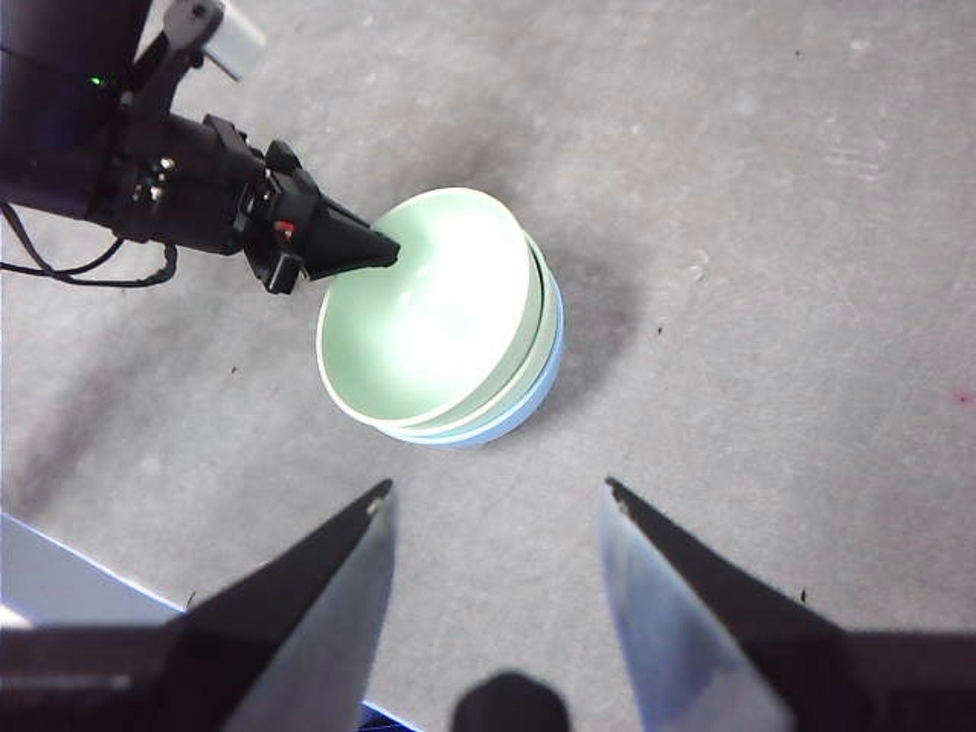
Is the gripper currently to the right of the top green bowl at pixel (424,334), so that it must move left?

Yes

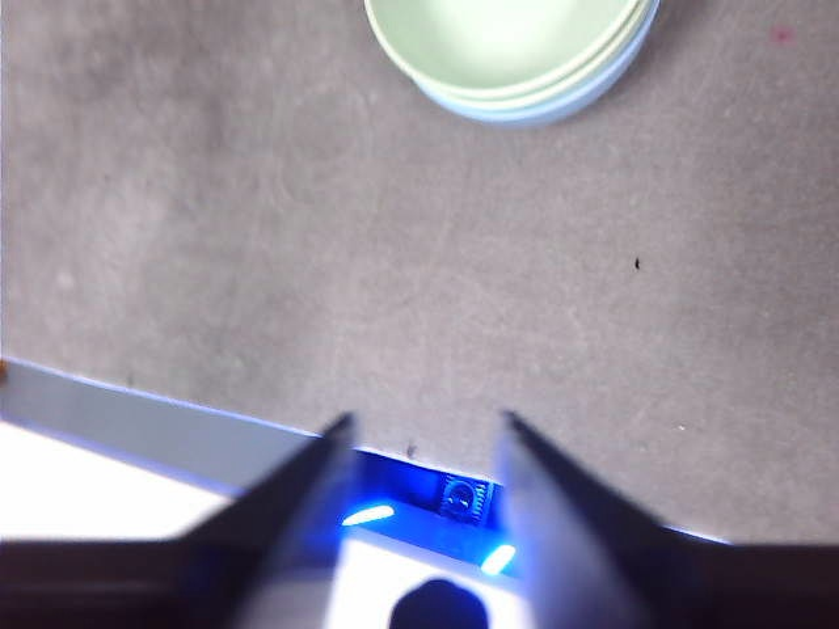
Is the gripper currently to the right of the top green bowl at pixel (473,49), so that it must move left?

No

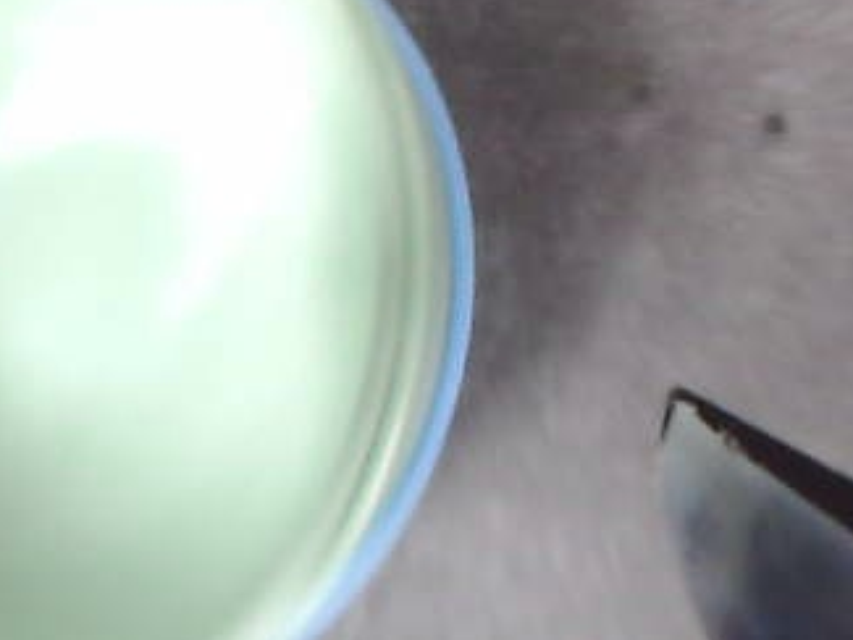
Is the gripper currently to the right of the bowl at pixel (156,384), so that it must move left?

Yes

